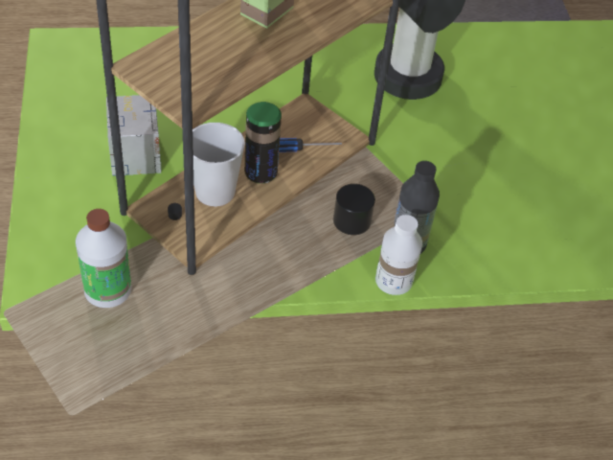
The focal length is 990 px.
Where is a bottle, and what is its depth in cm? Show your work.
Location: (399, 257)
Edges: (381, 250), (418, 259)
Span in pixels = √((418 − 381)² + (259 − 250)²) = 38 px
Actual span ≈ 5.3 cm
Depth = focal length × actual span / span in pixels = 990 × 5.3 / 38 = 138.1 cm
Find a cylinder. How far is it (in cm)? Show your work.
Location: (353, 209)
Edges: (349, 234), (358, 184)
Span in pixels = √((358 − 349)² + (234 − 184)²) = 51 px
Actual span ≈ 7.8 cm
Depth = focal length × actual span / span in pixels = 990 × 7.8 / 51 = 151.4 cm
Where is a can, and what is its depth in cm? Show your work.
Location: (262, 142)
Edges: (246, 141), (279, 143)
Span in pixels = √((279 − 246)² + (143 − 141)²) = 33 px
Actual span ≈ 5.1 cm
Depth = focal length × actual span / span in pixels = 990 × 5.1 / 33 = 153.0 cm
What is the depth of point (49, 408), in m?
2.346
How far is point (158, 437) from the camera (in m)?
2.318
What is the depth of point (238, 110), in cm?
168.5
